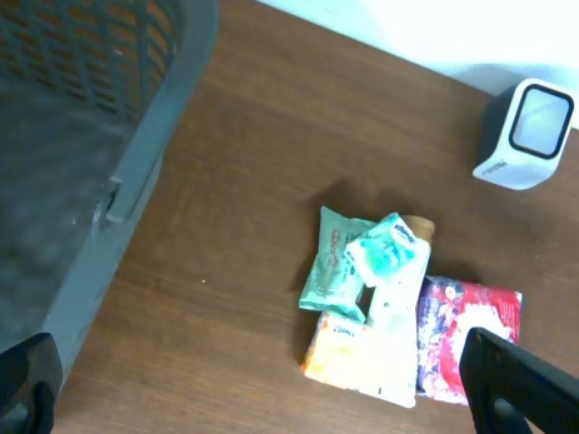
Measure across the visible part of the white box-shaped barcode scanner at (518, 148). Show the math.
True size: about 14.2 cm
Opposite edges: (506, 187), (541, 81)
Size in the image = sqrt((541 - 506)^2 + (187 - 81)^2) = 112 px
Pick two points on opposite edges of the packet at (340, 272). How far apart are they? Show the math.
True size: about 11.3 cm
Opposite edges: (331, 311), (353, 219)
Size in the image = sqrt((353 - 331)^2 + (311 - 219)^2) = 95 px
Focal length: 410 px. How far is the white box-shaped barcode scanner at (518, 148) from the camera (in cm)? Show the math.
Distance = focal length * true size / size in the image = 410 * 14.2 / 112 = 52.0 cm
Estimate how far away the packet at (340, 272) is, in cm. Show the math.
Distance = focal length * true size / size in the image = 410 * 11.3 / 95 = 48.8 cm
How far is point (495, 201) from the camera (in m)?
0.568
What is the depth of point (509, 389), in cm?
7.7
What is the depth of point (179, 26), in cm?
25.5
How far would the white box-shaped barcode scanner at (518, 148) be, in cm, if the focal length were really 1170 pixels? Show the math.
Distance = focal length * true size / size in the image = 1170 * 14.2 / 112 = 148.3 cm
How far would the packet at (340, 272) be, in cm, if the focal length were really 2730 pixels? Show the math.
Distance = focal length * true size / size in the image = 2730 * 11.3 / 95 = 324.7 cm
